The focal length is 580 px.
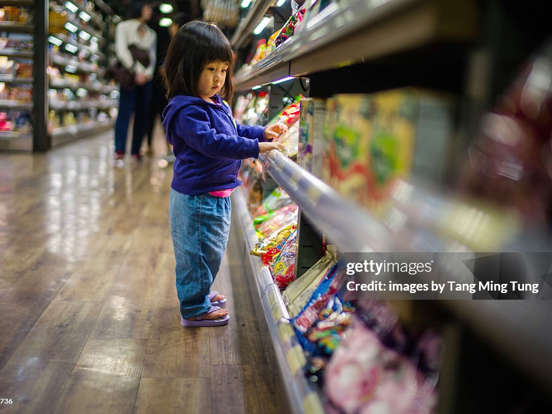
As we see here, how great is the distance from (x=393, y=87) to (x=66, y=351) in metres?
1.17

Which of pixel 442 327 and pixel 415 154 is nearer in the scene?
pixel 415 154

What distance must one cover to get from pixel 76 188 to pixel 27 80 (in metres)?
3.11

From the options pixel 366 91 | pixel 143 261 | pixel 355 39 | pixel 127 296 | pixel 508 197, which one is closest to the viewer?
pixel 508 197

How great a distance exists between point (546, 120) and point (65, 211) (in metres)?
3.39

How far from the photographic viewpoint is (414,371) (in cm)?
88

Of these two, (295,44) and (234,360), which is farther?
(234,360)

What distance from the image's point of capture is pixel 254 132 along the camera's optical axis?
2.00 m

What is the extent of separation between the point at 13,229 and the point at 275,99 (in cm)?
155

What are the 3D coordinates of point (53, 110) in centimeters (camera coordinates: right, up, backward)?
(-297, 128, -770)

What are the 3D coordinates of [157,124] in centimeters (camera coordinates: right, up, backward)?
(-297, 208, -1450)

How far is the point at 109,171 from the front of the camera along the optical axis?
17.8 feet

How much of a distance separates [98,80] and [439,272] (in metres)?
11.2

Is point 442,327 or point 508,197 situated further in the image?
point 442,327

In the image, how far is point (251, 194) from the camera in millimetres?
2986

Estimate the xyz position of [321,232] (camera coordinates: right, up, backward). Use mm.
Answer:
(127, -71, -1614)

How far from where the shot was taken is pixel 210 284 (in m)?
1.95

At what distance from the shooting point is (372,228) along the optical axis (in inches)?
28.7

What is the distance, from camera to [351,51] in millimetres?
840

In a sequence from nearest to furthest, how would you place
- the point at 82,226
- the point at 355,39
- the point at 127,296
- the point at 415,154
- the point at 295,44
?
the point at 415,154 < the point at 355,39 < the point at 295,44 < the point at 127,296 < the point at 82,226

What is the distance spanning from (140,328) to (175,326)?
0.38ft

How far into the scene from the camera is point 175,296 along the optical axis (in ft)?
7.18

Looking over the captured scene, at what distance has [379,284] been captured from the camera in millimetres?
814
